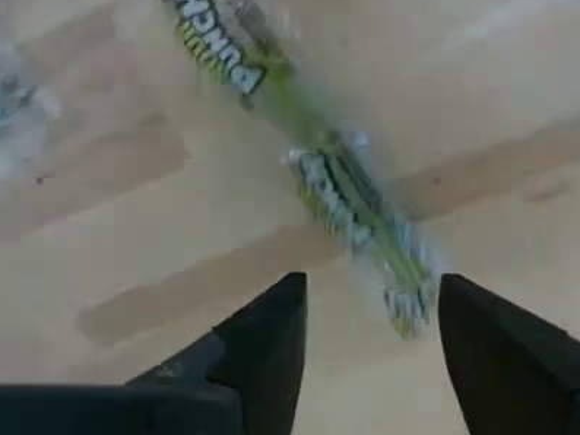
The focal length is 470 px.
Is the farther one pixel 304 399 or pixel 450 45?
pixel 450 45

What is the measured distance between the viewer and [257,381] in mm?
62

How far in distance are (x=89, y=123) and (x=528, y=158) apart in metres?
0.126

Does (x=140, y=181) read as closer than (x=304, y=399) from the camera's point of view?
No

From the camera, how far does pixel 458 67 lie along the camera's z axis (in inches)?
4.95

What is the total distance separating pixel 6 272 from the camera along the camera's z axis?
5.95 inches

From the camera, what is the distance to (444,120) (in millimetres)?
131

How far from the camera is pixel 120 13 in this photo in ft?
0.400

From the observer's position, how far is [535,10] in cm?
12.0

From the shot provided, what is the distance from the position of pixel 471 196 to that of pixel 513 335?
78 millimetres

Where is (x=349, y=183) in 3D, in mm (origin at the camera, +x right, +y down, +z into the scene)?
(18, -10, 139)

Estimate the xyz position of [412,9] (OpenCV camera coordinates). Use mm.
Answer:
(32, -54, 120)

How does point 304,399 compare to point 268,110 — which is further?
point 268,110

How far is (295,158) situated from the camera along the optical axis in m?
0.136

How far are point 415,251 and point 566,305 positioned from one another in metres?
0.060

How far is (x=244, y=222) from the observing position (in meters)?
0.144

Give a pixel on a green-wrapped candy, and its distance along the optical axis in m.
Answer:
[311, 164], 0.137 m

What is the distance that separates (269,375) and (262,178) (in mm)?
83
